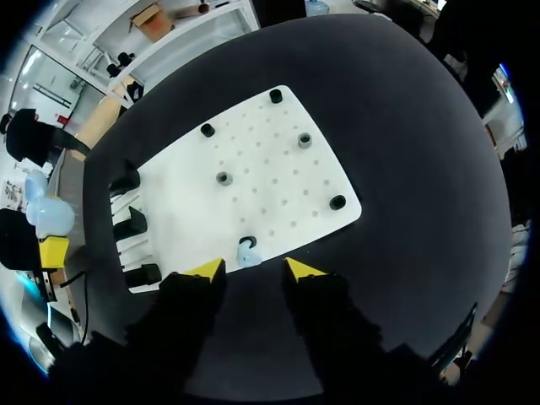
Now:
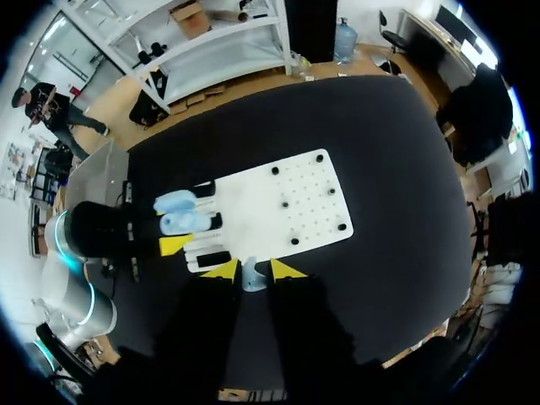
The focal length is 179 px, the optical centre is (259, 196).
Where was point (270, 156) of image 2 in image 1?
[208, 114]
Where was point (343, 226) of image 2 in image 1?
[340, 200]
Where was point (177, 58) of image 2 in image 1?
[148, 65]
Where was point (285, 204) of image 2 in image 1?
[224, 177]
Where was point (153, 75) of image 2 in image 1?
[129, 87]
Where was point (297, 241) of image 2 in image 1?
[254, 242]
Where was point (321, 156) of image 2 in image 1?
[277, 92]
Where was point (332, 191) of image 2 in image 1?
[306, 139]
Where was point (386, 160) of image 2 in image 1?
[387, 90]
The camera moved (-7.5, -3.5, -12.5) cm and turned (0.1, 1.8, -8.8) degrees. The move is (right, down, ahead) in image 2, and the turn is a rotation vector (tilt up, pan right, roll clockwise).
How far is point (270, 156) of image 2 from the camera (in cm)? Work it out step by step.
In image 1: (208, 114)
Lens distortion: too large to triangulate
Depth by eye ≈ 31.7 cm
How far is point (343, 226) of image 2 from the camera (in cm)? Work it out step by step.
In image 1: (340, 200)
Lens distortion: too large to triangulate
Depth by eye ≈ 26.3 cm
